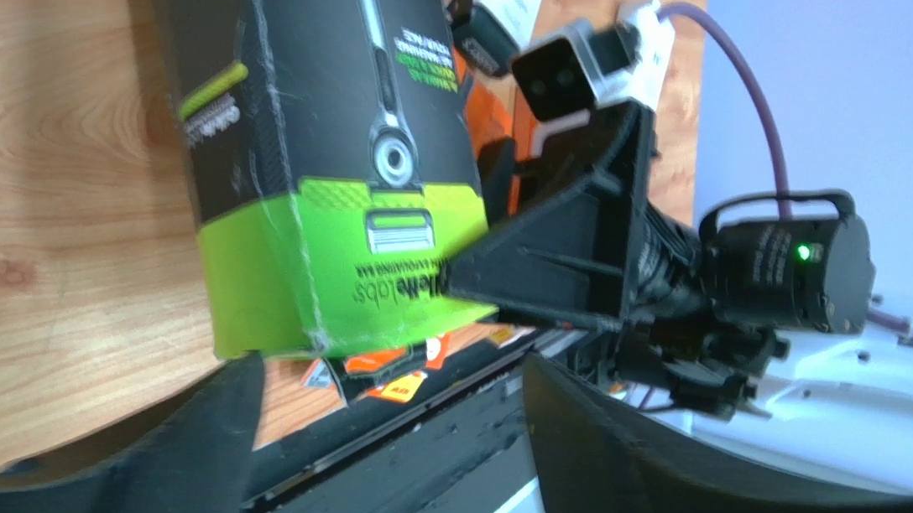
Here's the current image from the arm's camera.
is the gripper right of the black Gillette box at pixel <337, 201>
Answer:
Yes.
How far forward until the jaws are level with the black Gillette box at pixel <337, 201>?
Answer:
Counting only the direction the gripper points, the black Gillette box at pixel <337, 201> is ahead of the jaw tips by 1.8 inches.
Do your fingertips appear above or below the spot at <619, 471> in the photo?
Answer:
The fingertips appear above the spot at <619, 471> in the photo.
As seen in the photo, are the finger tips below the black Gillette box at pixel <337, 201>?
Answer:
Yes.
